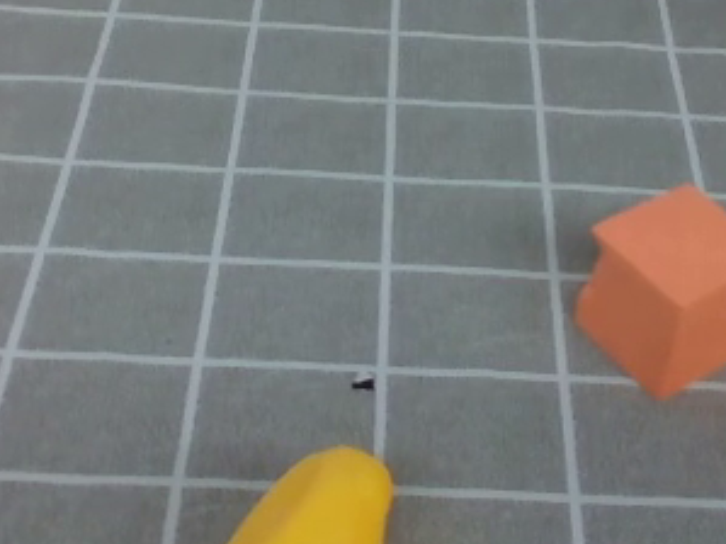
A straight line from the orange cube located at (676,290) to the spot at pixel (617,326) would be 3 cm long.
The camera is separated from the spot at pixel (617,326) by 40 cm.
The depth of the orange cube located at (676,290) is 37 cm.
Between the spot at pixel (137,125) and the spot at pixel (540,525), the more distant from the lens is the spot at pixel (137,125).
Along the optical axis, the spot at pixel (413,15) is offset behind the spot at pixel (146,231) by 9 cm.
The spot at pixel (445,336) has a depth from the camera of 41 cm.
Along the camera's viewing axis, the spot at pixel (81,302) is 41 cm out.
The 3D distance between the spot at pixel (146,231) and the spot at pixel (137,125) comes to 5 cm.
